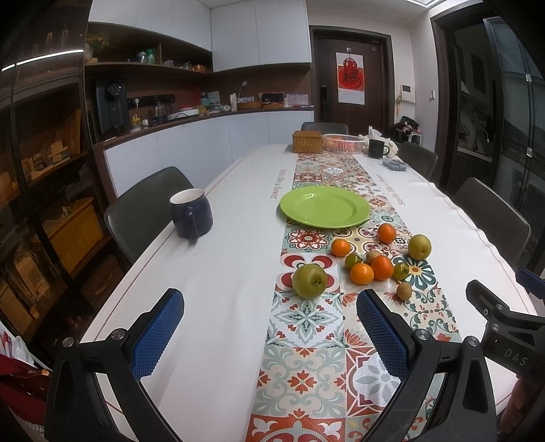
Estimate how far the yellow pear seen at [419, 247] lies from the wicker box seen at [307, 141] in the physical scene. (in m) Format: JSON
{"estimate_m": 0.850}
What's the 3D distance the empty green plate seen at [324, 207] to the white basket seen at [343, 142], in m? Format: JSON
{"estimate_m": 0.682}
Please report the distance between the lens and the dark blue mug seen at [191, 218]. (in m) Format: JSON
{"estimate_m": 0.381}
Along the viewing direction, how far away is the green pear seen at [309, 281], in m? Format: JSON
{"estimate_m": 0.265}
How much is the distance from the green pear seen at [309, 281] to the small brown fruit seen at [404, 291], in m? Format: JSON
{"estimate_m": 0.146}
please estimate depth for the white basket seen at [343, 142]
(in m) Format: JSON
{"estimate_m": 0.987}
